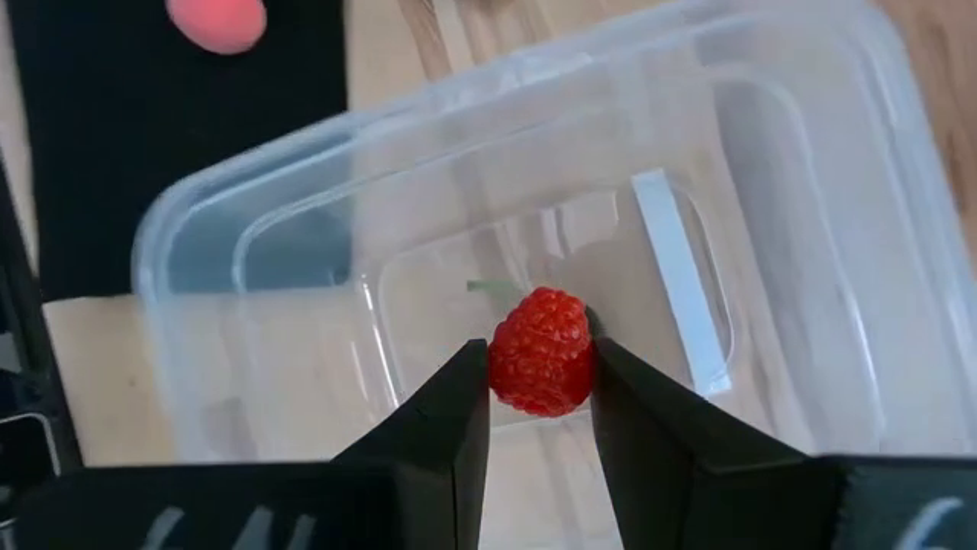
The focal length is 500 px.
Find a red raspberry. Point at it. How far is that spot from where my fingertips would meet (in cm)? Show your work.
Where the fingertips would meet: pixel (545, 362), depth ≈ 10.9 cm
Red raspberry: pixel (541, 352), depth ≈ 9.9 cm
Forward = object depth − fingertip depth = 9.9 − 10.9 = -1.0 cm
Right of the fingertips ≈ -0.2 cm
Down from the fingertips ≈ -0.4 cm
Distance = √(forward² + right² + down²) = √((-1.0)² + (-0.2)² + (-0.4)²) = 1.1 cm
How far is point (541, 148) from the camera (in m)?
0.191
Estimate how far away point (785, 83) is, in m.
0.173
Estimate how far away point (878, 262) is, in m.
0.168
